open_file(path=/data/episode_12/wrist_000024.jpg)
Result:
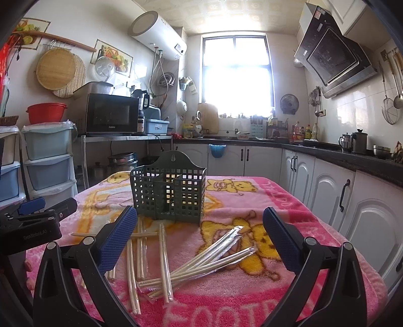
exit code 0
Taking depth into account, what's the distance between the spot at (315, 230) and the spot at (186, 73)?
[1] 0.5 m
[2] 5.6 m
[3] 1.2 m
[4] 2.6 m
[4] 2.6 m
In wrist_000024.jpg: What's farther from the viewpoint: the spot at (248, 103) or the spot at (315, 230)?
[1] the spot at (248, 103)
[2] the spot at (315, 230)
[1] the spot at (248, 103)
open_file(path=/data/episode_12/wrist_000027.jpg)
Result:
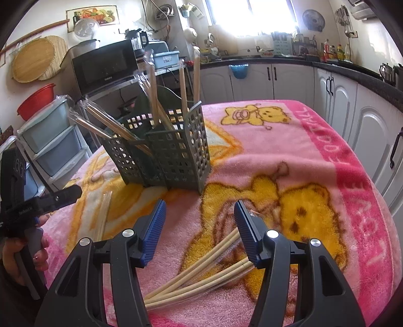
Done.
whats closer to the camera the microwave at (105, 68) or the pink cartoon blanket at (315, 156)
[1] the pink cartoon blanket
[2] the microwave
[1] the pink cartoon blanket
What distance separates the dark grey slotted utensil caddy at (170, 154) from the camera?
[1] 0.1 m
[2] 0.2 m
[2] 0.2 m
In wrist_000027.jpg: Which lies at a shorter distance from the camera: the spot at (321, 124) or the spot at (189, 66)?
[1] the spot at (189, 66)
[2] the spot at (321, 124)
[2] the spot at (321, 124)
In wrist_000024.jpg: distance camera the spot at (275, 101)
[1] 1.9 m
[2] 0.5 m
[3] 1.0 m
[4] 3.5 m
[1] 1.9 m
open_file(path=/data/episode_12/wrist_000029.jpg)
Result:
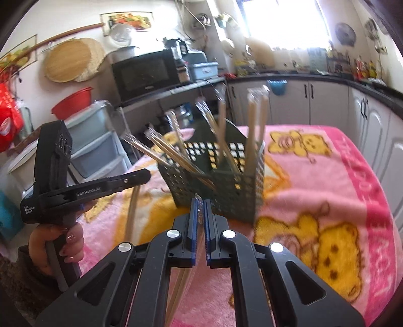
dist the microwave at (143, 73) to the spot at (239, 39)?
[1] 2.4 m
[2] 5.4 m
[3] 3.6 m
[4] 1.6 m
[4] 1.6 m
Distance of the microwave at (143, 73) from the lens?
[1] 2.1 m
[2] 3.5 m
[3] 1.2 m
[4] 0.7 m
[4] 0.7 m
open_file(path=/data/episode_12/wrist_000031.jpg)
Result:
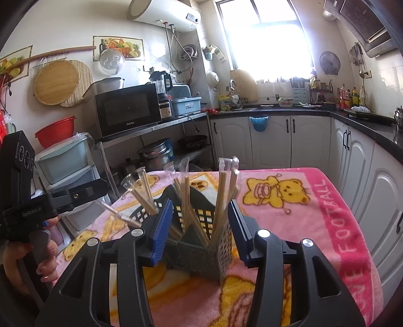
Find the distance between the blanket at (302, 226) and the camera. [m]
0.3 m
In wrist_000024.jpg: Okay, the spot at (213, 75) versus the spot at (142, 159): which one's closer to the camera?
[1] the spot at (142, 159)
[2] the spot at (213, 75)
[1] the spot at (142, 159)
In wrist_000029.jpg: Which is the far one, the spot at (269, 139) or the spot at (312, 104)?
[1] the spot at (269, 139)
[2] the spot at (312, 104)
[2] the spot at (312, 104)
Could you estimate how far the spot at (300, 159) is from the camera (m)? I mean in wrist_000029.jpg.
0.3 m
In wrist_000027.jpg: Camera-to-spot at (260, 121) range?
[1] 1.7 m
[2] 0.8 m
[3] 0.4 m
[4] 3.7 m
[3] 0.4 m
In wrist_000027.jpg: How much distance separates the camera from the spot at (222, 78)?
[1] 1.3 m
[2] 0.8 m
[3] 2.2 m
[1] 1.3 m
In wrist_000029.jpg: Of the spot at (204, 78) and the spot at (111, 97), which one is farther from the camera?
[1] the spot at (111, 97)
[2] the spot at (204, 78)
[2] the spot at (204, 78)
